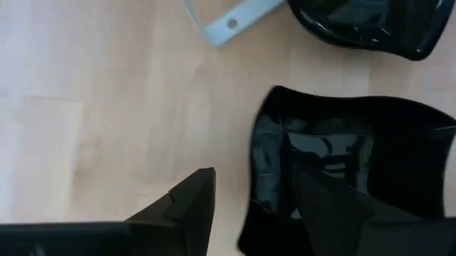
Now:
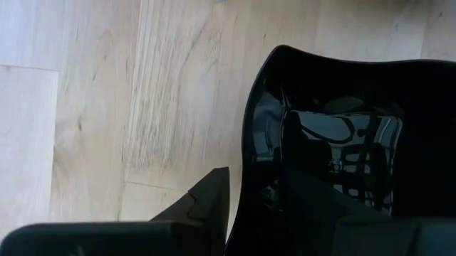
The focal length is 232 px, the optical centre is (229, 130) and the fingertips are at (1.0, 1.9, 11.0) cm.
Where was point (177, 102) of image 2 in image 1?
[180, 127]
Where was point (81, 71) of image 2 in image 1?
[102, 102]
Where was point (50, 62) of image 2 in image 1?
[77, 94]
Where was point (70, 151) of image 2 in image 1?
[87, 166]
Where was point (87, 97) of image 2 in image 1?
[105, 122]
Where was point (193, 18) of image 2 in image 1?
[193, 62]
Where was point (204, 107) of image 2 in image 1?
[202, 132]
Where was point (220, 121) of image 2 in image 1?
[215, 142]
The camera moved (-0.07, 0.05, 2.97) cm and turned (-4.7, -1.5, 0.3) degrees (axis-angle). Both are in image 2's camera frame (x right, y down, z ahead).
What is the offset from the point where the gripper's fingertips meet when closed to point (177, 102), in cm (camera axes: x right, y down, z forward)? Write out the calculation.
Same point in image 1: (180, 127)
Lens distortion: small
With the camera's turn undone = (180, 127) rotated by (4.7, 1.5, -0.3) degrees = (186, 108)
Disparity in x = 186 - 177 = 9 px, too small to triangulate
Estimated depth: about 12.2 cm
Right of the camera = (x - centre x) * depth / focal length = (177 - 229) * 12.2 / 232 = -2.7 cm
Down from the camera = (y - centre y) * depth / focal length = (102 - 130) * 12.2 / 232 = -1.5 cm
From the fingertips = (right, down, depth) - fingertips = (-2.7, -1.5, 12.2) - (1.0, 1.9, 11.0) = (-3.7, -3.4, 1.2) cm
Would closing now pinch that exact spot? no
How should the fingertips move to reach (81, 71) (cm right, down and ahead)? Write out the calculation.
Same point in image 1: (102, 102)
Lens distortion: small
With the camera's turn undone = (102, 102) rotated by (4.7, 1.5, -0.3) degrees = (108, 84)
Disparity in x = 108 - 81 = 27 px
Pixels from centre = 108 - 229 = -121 px
Depth = (focal length * move right - pixels from centre * move ahead) / disparity = (232 * (-0.07) - (-121) * 2.97) / 27 = (-16.24 - (-359.37)) / 27 = 343.13 / 27 = 12.7 cm
Right of the camera = (x - centre x) * depth / focal length = (81 - 229) * 12.7 / 232 = -8.1 cm
Down from the camera = (y - centre y) * depth / focal length = (71 - 130) * 12.7 / 232 = -3.2 cm
From the fingertips = (right, down, depth) - fingertips = (-8.1, -3.2, 12.7) - (1.0, 1.9, 11.0) = (-9.1, -5.1, 1.7) cm
Would closing now pinch that exact spot? no
